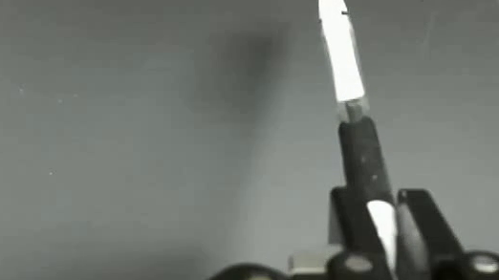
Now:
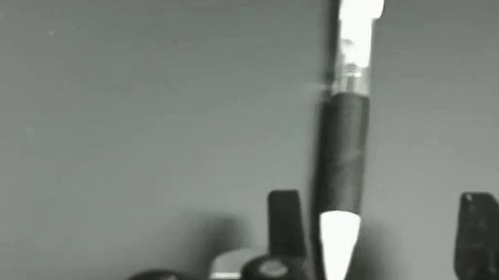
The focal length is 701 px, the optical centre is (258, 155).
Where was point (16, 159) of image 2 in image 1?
[42, 192]
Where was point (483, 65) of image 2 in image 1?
[380, 99]
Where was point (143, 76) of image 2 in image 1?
[129, 126]
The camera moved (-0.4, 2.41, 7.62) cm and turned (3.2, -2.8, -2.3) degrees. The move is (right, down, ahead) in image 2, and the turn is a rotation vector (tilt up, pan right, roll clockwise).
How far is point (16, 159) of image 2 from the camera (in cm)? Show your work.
Same point in image 1: (42, 192)
Lens distortion: small
Corrected for the turn = (42, 192) rotated by (-3.2, 2.8, 2.3) degrees = (76, 223)
Disparity in y = 223 − 159 = 64 px
Pixels from centre = 223 − 155 = 68 px
Depth = (focal length × move down − pixels from centre × move ahead) ÷ disparity = (701 × 2.41 − 68 × 7.62) ÷ 64 = (1689.41 − 518.16) ÷ 64 = 1171.25 ÷ 64 = 18.3 cm
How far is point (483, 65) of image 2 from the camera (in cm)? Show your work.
Same point in image 1: (380, 99)
Lens distortion: small
Corrected for the turn = (380, 99) rotated by (-3.2, 2.8, 2.3) degrees = (417, 144)
Disparity in y = 144 − 65 = 79 px
Pixels from centre = 144 − 155 = -11 px
Depth = (focal length × move down − pixels from centre × move ahead) ÷ disparity = (701 × 2.41 − (-11) × 7.62) ÷ 79 = (1689.41 − (-83.82)) ÷ 79 = 1773.23 ÷ 79 = 22.4 cm
